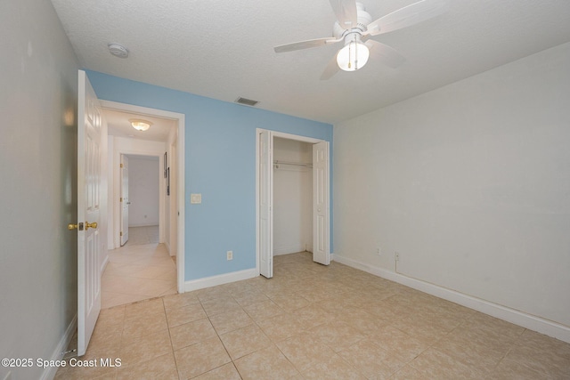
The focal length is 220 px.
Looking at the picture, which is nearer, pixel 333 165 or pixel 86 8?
pixel 86 8

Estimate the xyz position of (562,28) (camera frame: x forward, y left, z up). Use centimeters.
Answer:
(174, -216, 126)

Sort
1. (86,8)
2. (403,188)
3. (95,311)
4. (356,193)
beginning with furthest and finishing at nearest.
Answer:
(356,193) > (403,188) > (95,311) > (86,8)

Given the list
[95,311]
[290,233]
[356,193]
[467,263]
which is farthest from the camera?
[290,233]

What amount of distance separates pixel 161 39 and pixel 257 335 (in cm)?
265

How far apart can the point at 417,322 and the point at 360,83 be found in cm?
258

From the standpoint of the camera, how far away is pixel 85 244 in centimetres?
164

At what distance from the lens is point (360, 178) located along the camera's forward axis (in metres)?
3.69

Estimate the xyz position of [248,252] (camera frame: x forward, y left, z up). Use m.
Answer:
(3.26, 0.54, -0.91)

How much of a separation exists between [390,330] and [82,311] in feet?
8.17

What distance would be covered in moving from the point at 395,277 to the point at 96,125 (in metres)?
3.95

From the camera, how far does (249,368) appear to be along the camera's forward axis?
1.57 m

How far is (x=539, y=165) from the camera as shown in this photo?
6.71 ft

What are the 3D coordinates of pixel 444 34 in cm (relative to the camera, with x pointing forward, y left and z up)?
(179, -128, 125)

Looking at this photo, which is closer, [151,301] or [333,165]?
[151,301]

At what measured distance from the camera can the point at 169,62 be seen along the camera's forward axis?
2191mm

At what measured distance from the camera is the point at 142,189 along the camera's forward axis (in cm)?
813

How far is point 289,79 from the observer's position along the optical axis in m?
2.51

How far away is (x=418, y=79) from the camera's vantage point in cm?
250

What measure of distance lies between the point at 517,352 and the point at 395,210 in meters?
1.75

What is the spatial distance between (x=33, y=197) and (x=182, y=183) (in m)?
1.54

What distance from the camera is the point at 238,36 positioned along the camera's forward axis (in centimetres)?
183
